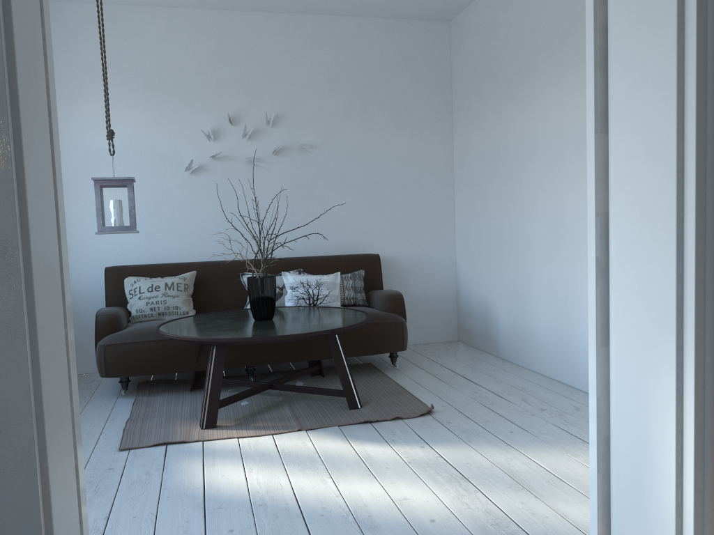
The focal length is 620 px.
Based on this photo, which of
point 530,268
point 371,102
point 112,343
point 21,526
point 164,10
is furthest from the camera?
point 371,102

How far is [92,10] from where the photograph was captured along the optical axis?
4649 millimetres

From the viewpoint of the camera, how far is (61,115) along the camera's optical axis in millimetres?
4643

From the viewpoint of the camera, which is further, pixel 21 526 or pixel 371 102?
pixel 371 102

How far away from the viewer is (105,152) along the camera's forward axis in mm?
4739

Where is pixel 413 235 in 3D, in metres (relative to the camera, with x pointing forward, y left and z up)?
(5.41, -0.49, 0.38)

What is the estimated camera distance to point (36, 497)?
0.98 metres

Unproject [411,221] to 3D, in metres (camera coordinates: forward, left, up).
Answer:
(5.40, -0.48, 0.50)

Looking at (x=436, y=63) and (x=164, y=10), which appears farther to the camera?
(x=436, y=63)

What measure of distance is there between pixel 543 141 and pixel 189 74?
2752mm

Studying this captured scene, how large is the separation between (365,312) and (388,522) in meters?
1.91

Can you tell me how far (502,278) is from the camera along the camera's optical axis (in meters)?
4.71

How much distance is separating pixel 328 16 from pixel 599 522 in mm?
4530

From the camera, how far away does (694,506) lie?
137 cm

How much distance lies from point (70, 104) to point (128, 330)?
1.87m

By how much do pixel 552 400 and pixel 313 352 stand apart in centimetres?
159

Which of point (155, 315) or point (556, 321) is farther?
point (155, 315)

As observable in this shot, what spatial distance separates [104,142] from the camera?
473 cm

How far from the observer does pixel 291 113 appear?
5076 mm

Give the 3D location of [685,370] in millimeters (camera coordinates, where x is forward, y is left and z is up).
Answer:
(1370, -727, -204)

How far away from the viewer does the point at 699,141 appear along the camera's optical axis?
131 cm

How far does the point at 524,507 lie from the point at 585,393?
5.45 ft

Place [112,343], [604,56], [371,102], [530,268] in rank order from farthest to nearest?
1. [371,102]
2. [530,268]
3. [112,343]
4. [604,56]
